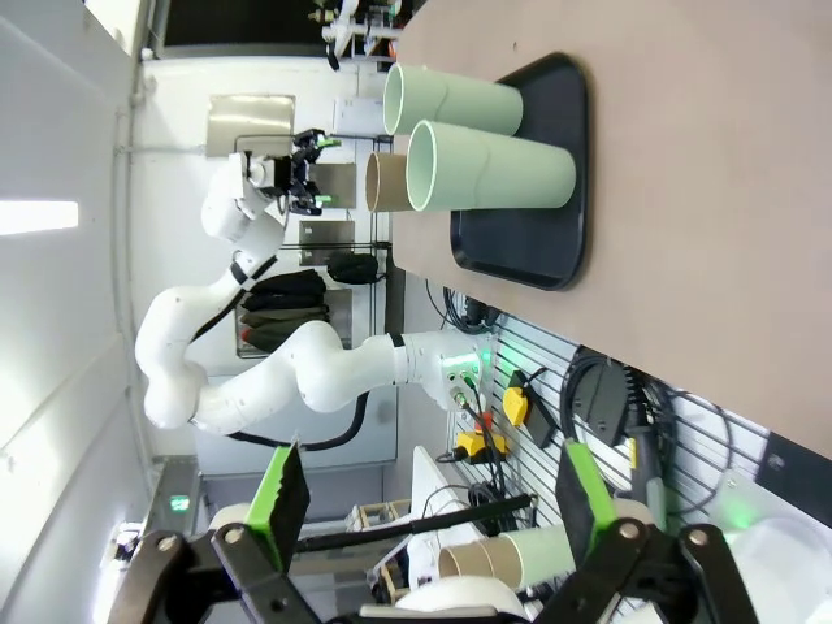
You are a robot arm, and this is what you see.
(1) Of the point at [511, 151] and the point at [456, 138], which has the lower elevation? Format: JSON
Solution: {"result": "point at [511, 151]"}
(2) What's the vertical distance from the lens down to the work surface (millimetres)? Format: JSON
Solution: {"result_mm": 300}
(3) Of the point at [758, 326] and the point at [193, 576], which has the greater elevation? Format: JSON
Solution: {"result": "point at [193, 576]"}
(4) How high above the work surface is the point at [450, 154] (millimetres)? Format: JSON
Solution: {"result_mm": 148}
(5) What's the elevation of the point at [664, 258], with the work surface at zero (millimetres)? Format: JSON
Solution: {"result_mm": 0}
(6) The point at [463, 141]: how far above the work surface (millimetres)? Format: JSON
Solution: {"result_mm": 133}
